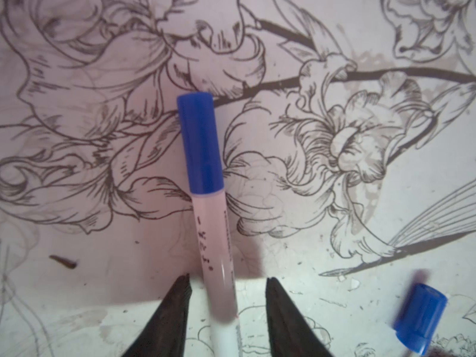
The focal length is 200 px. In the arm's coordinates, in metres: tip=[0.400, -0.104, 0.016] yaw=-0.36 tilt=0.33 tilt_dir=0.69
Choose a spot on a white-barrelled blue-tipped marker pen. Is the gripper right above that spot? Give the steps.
White-barrelled blue-tipped marker pen: pixel (223, 316)
Going straight down, the gripper lands at: (225, 290)
Gap right in the picture ≈ -0.002 m
Gap up in the picture ≈ -0.006 m
Picture right, in the arm's axes = (cos(yaw), sin(yaw)) = (cos(-0.36), sin(-0.36)) = (0.936, -0.352)
Picture up, in the arm's axes = (-sin(yaw), cos(yaw)) = (0.352, 0.936)
Move = gap right * picture right + gap up * picture up = -0.002 * (0.936, -0.352) + (-0.006) * (0.352, 0.936) = (-0.004, -0.005) m
Target = tip + move = (0.400, -0.104) + (-0.004, -0.005) = (0.396, -0.109) m
Length of the move = sqrt((-0.004)^2 + (-0.005)^2) = 0.006 m
Lined up (within 0.02 m)? 0.006 < 0.02, so yes
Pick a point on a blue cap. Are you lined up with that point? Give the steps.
Blue cap: pixel (211, 176)
Going straight down, the gripper lands at: (225, 290)
Gap right in the picture ≈ -0.006 m
Gap up in the picture ≈ 0.052 m
Picture right, in the arm's axes = (cos(yaw), sin(yaw)) = (cos(-0.36), sin(-0.36)) = (0.936, -0.352)
Picture up, in the arm's axes = (-sin(yaw), cos(yaw)) = (0.352, 0.936)
Move = gap right * picture right + gap up * picture up = -0.006 * (0.936, -0.352) + 0.052 * (0.352, 0.936) = (0.013, 0.051) m
Target = tip + move = (0.400, -0.104) + (0.013, 0.051) = (0.413, -0.053) m
Length of the move = sqrt(0.013^2 + 0.051^2) = 0.053 m
Lined up (within 0.02 m)? 0.053 >= 0.02, so no
